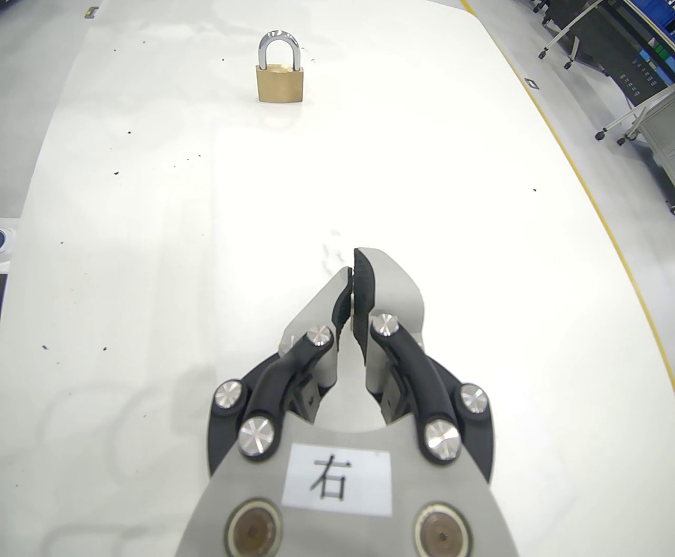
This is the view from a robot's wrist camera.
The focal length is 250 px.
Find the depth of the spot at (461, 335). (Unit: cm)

20.2

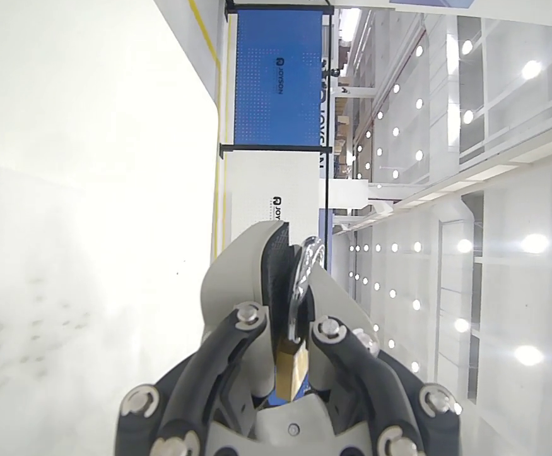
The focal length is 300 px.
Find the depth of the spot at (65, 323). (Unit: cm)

24.1

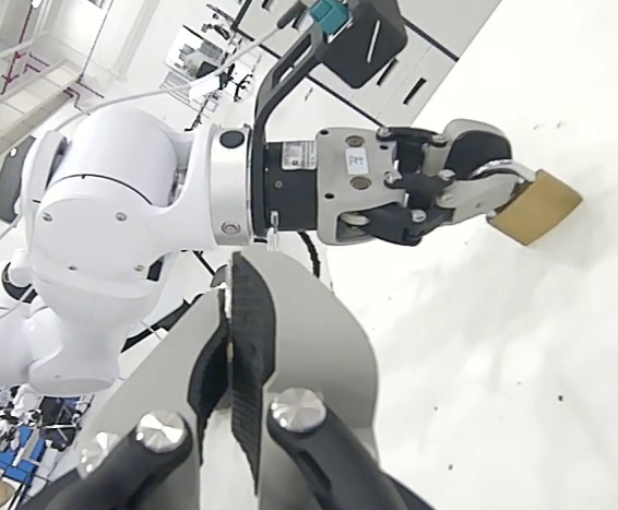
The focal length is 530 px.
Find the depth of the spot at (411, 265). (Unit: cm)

47.0

